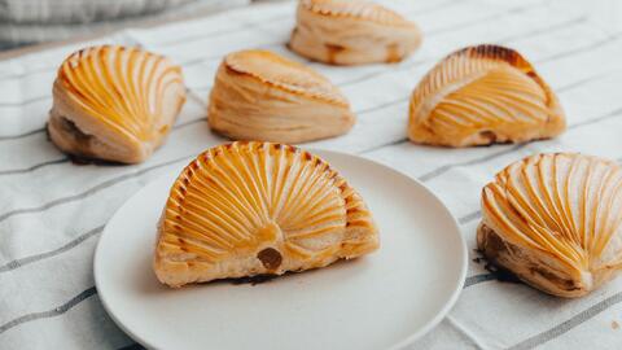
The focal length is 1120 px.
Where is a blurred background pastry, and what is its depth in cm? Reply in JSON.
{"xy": [483, 101], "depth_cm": 84.5}
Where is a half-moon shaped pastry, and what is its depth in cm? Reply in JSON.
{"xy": [258, 217], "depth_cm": 68.8}
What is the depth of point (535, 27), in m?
1.084
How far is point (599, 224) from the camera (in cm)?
68.8
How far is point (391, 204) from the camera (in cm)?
75.7
